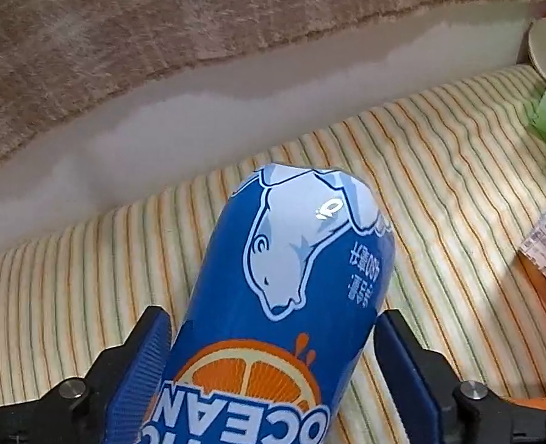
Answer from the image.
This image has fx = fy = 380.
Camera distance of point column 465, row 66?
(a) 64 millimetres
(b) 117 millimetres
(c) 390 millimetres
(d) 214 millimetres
(d) 214 millimetres

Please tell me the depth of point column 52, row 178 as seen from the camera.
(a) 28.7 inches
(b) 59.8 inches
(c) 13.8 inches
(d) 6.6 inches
(d) 6.6 inches

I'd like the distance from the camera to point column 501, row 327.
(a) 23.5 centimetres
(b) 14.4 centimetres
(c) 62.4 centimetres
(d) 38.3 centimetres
(b) 14.4 centimetres

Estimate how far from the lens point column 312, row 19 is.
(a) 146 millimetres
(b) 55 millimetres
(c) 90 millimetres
(a) 146 millimetres

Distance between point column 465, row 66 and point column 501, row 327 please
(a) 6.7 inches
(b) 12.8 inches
(a) 6.7 inches

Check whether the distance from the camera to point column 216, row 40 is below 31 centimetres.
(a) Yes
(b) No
(a) Yes

